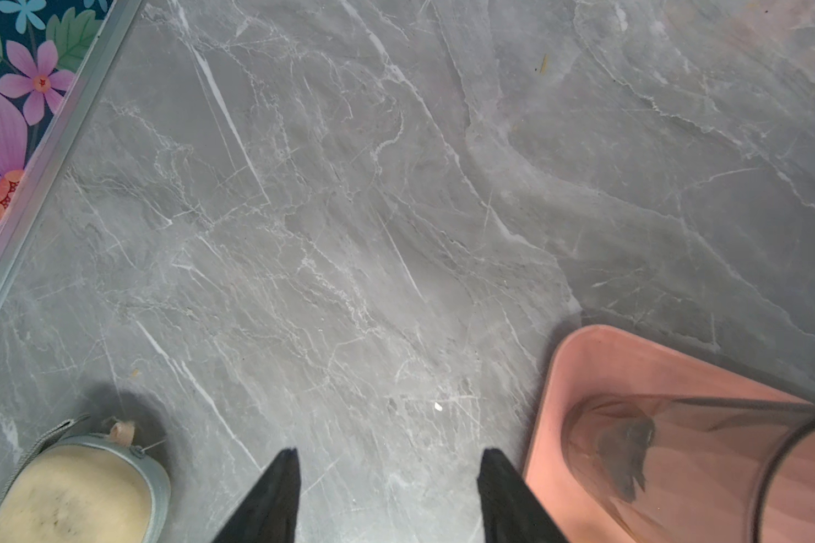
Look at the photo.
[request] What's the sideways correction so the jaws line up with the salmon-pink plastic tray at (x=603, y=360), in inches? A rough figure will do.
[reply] Right by 5 in
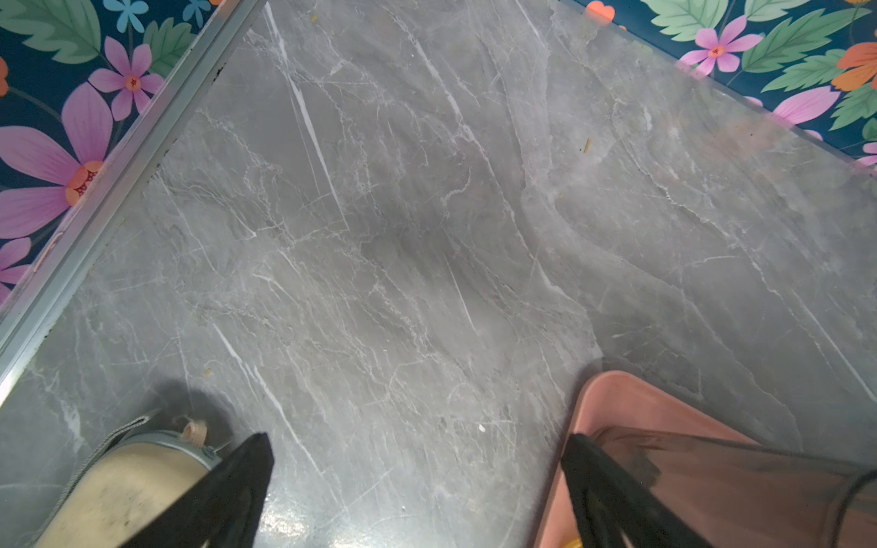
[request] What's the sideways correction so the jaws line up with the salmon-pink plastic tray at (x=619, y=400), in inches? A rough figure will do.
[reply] Right by 6 in
